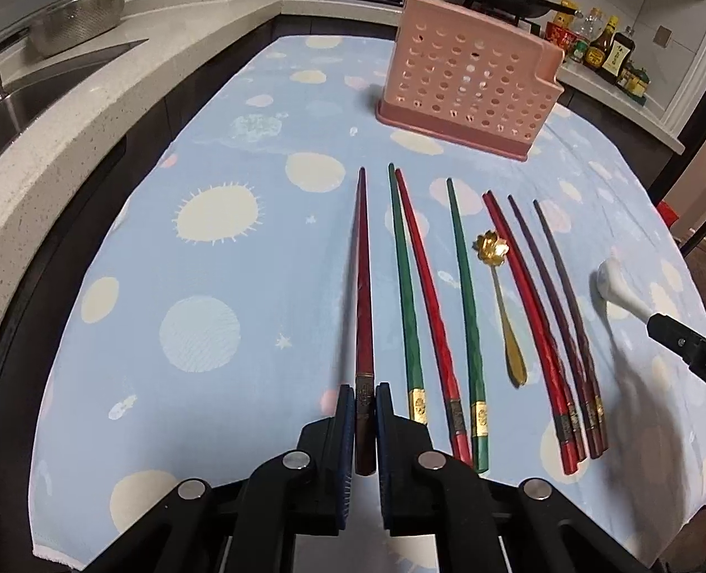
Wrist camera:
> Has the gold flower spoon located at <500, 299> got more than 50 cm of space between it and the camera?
Nope
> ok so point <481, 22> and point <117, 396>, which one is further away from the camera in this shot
Point <481, 22>
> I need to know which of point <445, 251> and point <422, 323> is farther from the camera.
Point <445, 251>
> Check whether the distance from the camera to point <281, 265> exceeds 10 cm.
Yep
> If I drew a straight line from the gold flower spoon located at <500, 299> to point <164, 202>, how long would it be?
25.8 cm
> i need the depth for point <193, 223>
22.2 cm
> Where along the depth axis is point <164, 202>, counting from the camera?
23.0 cm
